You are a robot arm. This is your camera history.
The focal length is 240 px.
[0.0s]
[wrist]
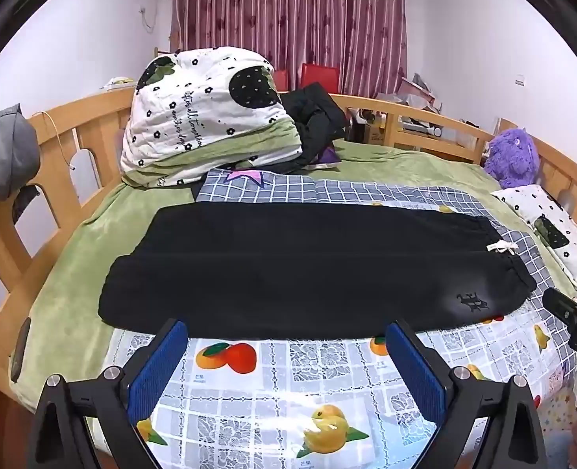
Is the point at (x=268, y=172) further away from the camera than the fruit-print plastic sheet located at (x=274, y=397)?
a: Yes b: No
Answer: a: Yes
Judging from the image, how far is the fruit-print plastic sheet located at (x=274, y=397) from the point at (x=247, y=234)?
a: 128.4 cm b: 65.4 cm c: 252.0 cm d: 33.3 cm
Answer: d: 33.3 cm
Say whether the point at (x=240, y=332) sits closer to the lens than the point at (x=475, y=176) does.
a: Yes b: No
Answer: a: Yes
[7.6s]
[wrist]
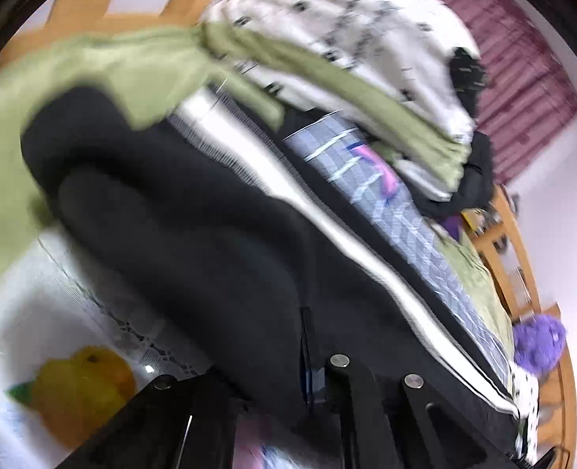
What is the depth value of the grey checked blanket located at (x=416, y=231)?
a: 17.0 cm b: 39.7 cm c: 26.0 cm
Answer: b: 39.7 cm
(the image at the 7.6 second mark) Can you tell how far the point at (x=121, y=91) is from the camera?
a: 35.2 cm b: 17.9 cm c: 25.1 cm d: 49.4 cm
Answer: b: 17.9 cm
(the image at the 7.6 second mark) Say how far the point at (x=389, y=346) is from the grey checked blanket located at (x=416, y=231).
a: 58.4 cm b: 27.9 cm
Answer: b: 27.9 cm
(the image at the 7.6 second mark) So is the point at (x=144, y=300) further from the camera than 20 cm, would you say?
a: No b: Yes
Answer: a: No
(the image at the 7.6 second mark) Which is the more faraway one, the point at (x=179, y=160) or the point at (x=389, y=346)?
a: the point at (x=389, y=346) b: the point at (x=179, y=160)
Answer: a: the point at (x=389, y=346)
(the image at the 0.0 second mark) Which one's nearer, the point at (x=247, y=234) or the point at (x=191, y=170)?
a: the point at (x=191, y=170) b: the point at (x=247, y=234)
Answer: b: the point at (x=247, y=234)
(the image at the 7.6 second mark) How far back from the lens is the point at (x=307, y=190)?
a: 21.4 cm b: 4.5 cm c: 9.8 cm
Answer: a: 21.4 cm
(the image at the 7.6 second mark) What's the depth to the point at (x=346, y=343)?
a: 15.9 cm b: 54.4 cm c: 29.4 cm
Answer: a: 15.9 cm
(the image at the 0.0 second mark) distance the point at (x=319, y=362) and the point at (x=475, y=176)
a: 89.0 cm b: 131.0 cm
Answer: b: 131.0 cm
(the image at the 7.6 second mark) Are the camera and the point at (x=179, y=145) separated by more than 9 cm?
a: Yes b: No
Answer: a: Yes
